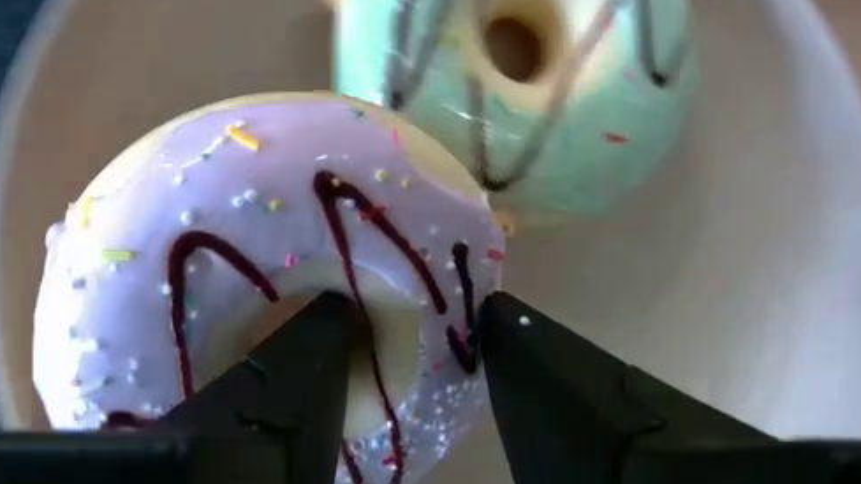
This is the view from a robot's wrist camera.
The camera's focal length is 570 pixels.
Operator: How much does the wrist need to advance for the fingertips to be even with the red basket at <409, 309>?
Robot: red basket not visible
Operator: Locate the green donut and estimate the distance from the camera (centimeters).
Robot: <522, 50>, 13.1 cm
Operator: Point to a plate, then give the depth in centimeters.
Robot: <793, 252>, 14.8 cm
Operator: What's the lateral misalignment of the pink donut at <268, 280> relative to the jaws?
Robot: 2.7 cm to the left
